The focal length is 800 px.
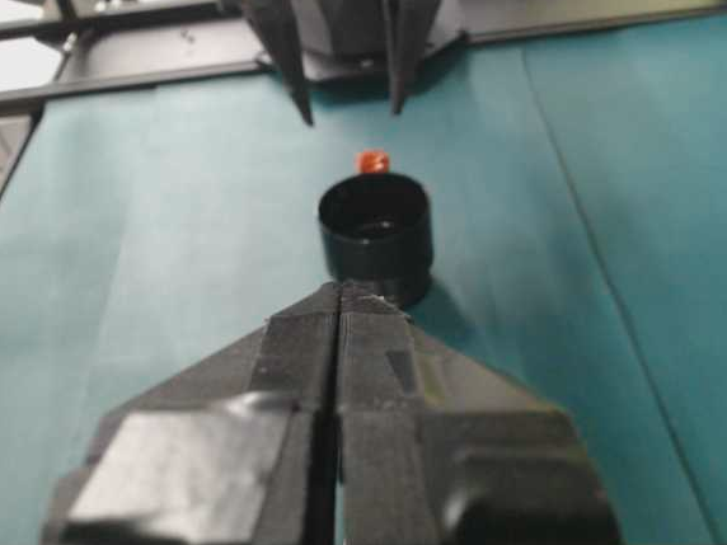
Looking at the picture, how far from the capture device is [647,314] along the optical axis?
0.490m

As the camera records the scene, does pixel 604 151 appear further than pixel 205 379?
Yes

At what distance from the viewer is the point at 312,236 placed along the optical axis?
1.944 feet

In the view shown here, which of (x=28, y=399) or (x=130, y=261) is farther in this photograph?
(x=130, y=261)

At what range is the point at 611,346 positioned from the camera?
1.552ft

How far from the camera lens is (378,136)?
693 mm

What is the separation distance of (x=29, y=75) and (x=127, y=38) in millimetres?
117

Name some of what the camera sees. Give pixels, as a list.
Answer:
- holder [376, 236]

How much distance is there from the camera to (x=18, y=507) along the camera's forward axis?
0.432 m

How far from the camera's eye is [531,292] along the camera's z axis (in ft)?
1.699

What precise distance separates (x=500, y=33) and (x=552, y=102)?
149 mm

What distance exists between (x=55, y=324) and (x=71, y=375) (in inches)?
2.26

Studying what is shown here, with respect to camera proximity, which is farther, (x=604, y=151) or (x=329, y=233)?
(x=604, y=151)

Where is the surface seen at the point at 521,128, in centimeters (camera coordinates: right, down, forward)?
(13.4, -12.2, 67.7)

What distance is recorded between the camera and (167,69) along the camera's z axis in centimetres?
85.2

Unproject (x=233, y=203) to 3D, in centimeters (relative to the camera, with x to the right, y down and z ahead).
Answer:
(-10.3, -5.5, 63.9)

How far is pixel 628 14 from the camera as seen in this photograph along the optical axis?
0.825 meters

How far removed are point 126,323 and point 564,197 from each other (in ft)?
1.078
